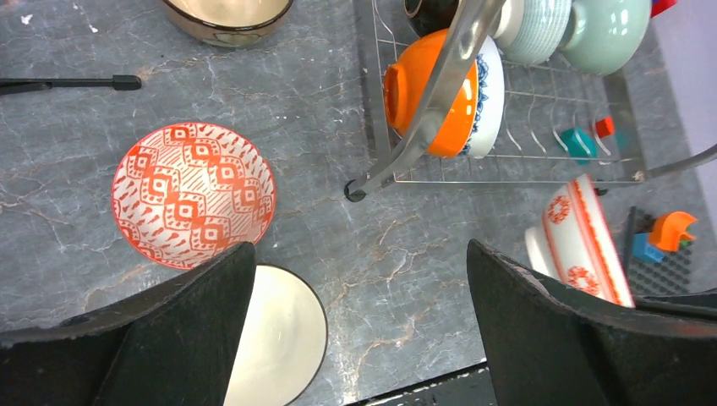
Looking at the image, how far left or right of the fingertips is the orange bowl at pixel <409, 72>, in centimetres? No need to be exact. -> Compared with the fingertips, the orange bowl at pixel <409, 72> sits off to the side by 4 cm to the right.
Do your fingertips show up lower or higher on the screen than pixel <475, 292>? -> The fingertips are higher in the 2D image.
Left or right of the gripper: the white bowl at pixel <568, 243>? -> The white bowl at pixel <568, 243> lies to the gripper's right.
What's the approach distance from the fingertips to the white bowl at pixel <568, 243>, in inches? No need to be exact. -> Along the gripper's pointing direction, the white bowl at pixel <568, 243> lies ahead of the fingertips by 3 in.
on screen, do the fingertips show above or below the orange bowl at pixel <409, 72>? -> In the image, the fingertips are below the orange bowl at pixel <409, 72>.
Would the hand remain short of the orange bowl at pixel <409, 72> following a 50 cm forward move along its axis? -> no
